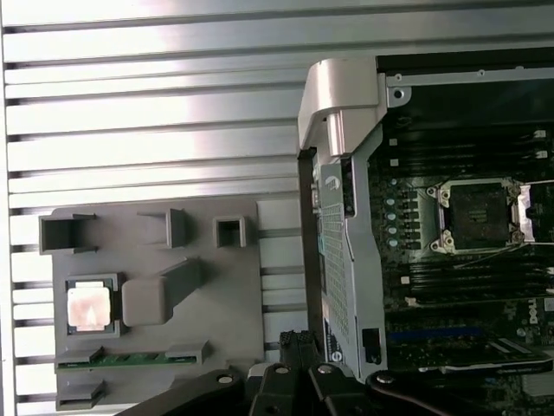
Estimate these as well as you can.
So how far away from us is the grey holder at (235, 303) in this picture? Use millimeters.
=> 359 millimeters
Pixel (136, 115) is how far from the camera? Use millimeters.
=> 370 millimeters
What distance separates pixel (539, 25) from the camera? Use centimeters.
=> 37.7 centimeters
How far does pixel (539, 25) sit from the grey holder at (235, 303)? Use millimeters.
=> 451 millimeters
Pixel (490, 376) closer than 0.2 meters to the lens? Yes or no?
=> no
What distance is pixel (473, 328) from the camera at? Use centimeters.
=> 34.5 centimeters
